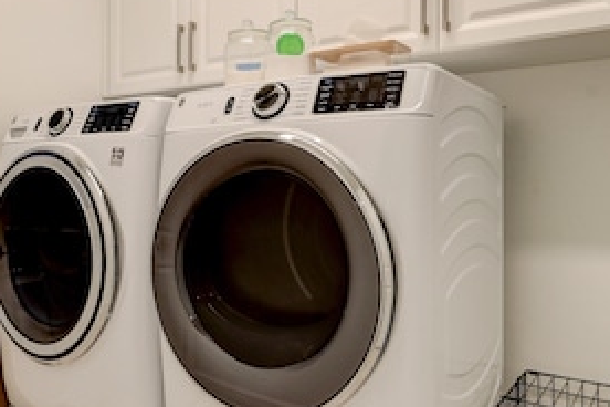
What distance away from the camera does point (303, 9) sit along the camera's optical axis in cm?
170

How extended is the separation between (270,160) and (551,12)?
73 centimetres

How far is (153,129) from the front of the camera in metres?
1.46

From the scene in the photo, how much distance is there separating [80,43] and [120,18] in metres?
0.17

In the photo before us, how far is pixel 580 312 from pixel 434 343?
76 centimetres

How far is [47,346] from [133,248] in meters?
0.40

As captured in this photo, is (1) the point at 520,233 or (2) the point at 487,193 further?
(1) the point at 520,233

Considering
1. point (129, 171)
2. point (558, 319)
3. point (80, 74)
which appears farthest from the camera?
point (80, 74)

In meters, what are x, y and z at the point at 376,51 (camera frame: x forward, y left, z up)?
(1.48, -0.17, 0.38)

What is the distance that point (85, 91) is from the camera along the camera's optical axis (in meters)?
2.15

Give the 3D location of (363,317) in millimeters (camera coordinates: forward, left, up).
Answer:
(1134, -103, -211)

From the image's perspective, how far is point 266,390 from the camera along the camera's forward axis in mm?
1231

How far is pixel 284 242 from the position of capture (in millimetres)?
1317

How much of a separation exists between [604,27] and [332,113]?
632 millimetres

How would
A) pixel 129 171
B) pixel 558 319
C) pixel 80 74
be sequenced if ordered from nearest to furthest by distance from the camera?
pixel 129 171, pixel 558 319, pixel 80 74

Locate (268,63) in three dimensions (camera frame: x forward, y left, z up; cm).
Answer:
(158, 11, 38)

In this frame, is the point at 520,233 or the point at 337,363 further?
the point at 520,233

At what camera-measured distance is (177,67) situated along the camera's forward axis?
6.42 ft

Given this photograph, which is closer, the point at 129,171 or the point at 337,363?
the point at 337,363

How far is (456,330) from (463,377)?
12 cm

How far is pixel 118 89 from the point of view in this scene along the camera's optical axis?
2147 millimetres

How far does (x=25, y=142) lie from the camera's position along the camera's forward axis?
1.66 meters

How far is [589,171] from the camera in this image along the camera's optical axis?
170 centimetres
